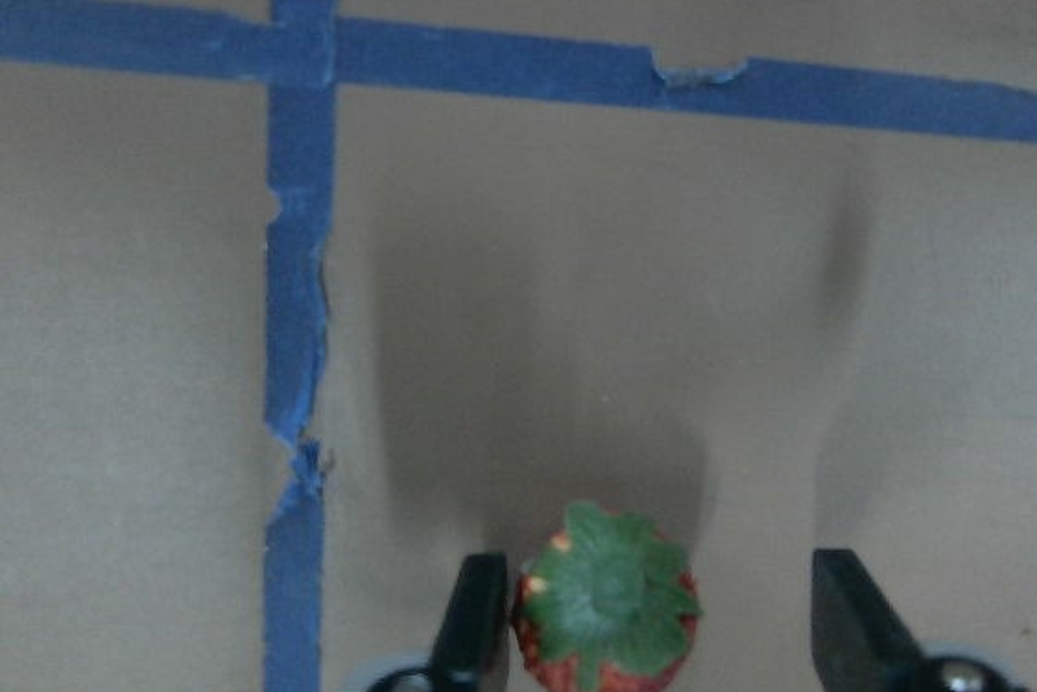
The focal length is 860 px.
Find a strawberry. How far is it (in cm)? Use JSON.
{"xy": [604, 609], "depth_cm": 12.9}
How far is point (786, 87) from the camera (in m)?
0.144
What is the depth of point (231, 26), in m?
0.125
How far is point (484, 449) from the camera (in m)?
0.149
